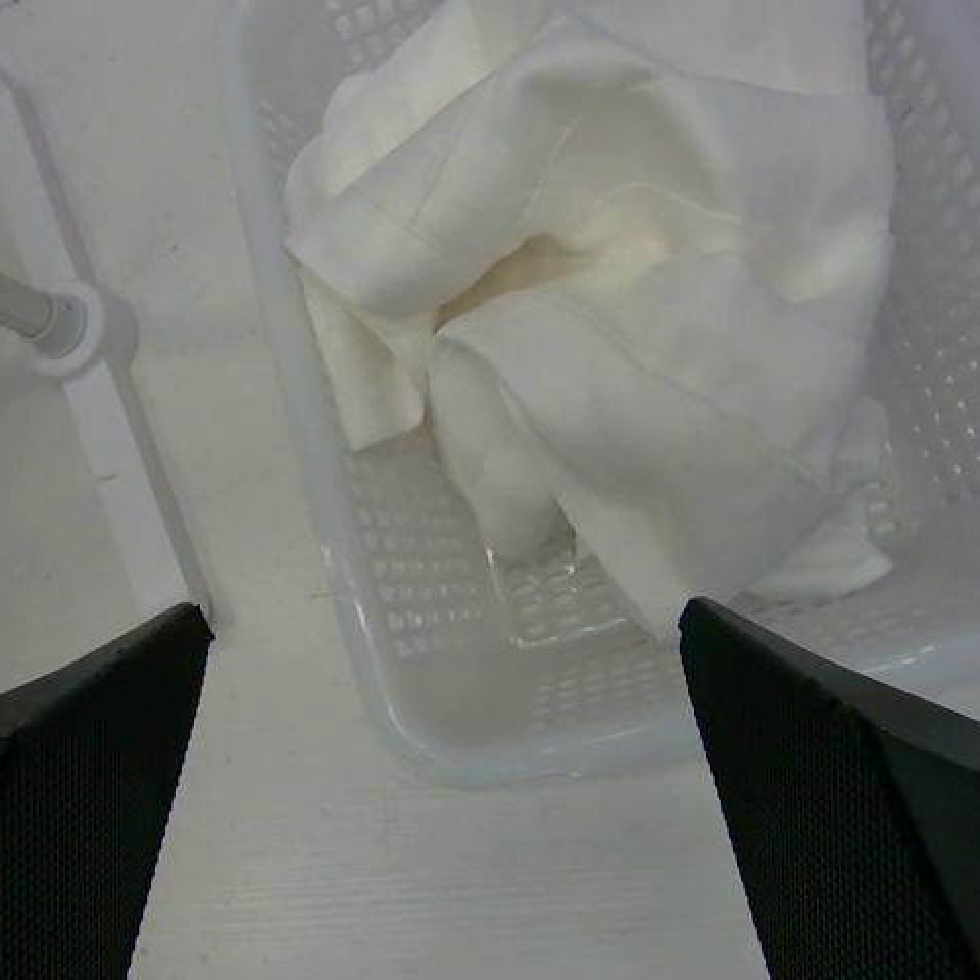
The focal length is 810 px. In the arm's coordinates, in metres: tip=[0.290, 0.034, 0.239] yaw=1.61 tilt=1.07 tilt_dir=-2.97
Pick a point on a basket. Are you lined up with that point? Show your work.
Basket: at (501, 674)
Where the gripper would land, going straight down: (571, 627)
Error right in the picture ≈ -0.027 m
Error up in the picture ≈ -0.020 m
Picture right, in the arm's axes = (cos(yaw), sin(yaw)) = (cos(1.61), sin(1.61)) = (-0.039, 0.999)
Picture up, in the arm's axes = (-sin(yaw), cos(yaw)) = (-0.999, -0.039)
Move = error right * picture right + error up * picture up = -0.027 * (-0.039, 0.999) + (-0.020) * (-0.999, -0.039) = (0.021, -0.026) m
Target = tip + move = (0.290, 0.034) + (0.021, -0.026) = (0.311, 0.008) m
Distance to move = sqrt(0.021^2 + (-0.026)^2) = 0.033 m
Lined up (within 0.02 m)? 0.033 >= 0.02, so no
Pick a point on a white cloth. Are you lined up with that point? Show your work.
White cloth: at (627, 199)
Where the gripper would land, going straight down: (571, 627)
Error right in the picture ≈ 0.035 m
Error up in the picture ≈ 0.149 m
Picture right, in the arm's axes = (cos(yaw), sin(yaw)) = (cos(1.61), sin(1.61)) = (-0.039, 0.999)
Picture up, in the arm's axes = (-sin(yaw), cos(yaw)) = (-0.999, -0.039)
Move = error right * picture right + error up * picture up = 0.035 * (-0.039, 0.999) + 0.149 * (-0.999, -0.039) = (-0.150, 0.029) m
Target = tip + move = (0.290, 0.034) + (-0.150, 0.029) = (0.140, 0.063) m
Distance to move = sqrt((-0.150)^2 + 0.029^2) = 0.153 m
Lined up (within 0.02 m)? 0.153 >= 0.02, so no
